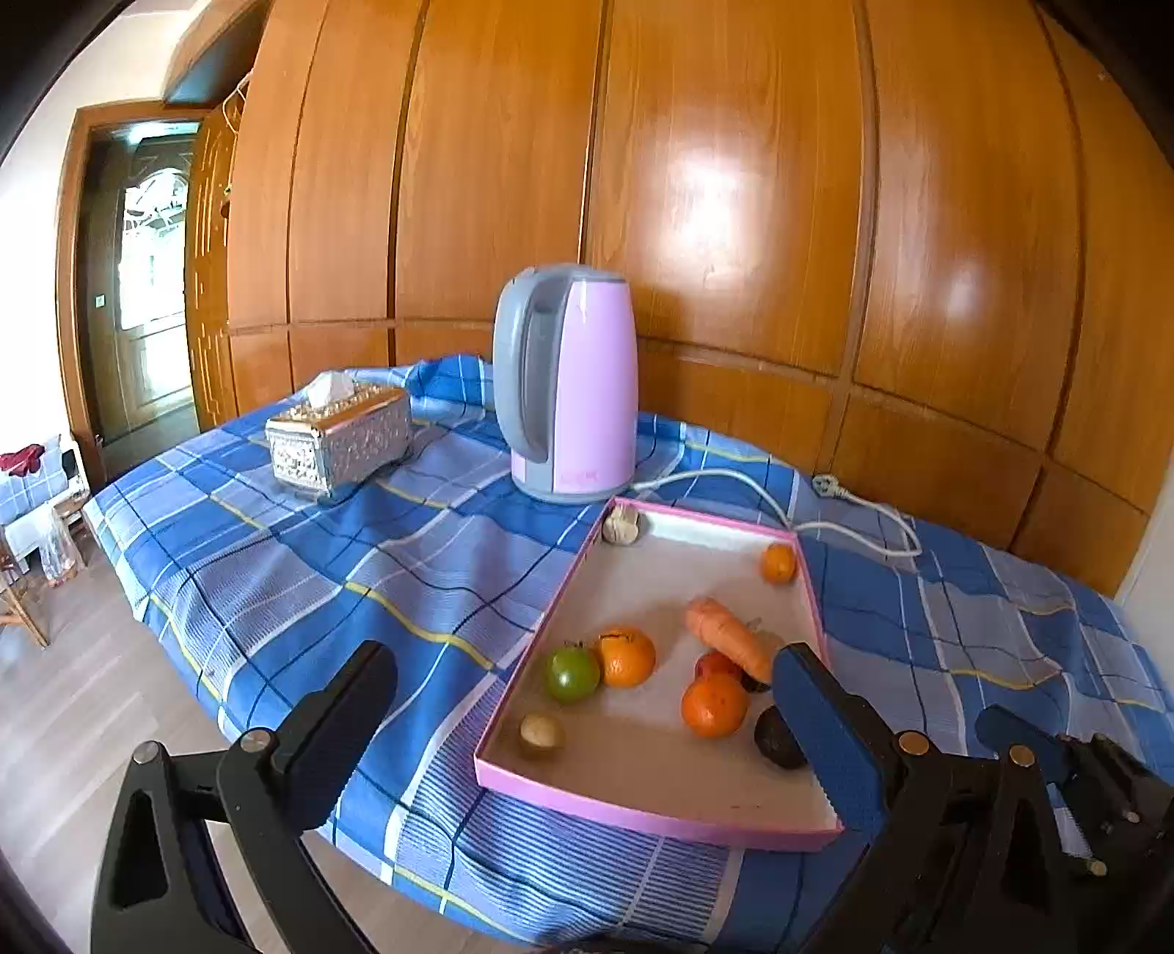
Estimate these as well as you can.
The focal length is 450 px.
Operator: Is it a mistake to try to cover the green tomato located at x=571, y=672 with a cloth cut exactly to the outline of the pink kettle?
Robot: no
Operator: Should a claim that the pink kettle takes up more space than the orange located at x=626, y=655 be corrected?
Robot: no
Operator: If one sentence says the silver tissue box located at x=340, y=441 is not left of centre and another says the silver tissue box located at x=340, y=441 is not right of centre, which sentence is wrong, the first or the second?
Robot: the first
Operator: If the pink kettle and the carrot were slid sideways until both sat on one line of sight from the camera, which would be hidden behind the other, the carrot or the pink kettle?
Robot: the pink kettle
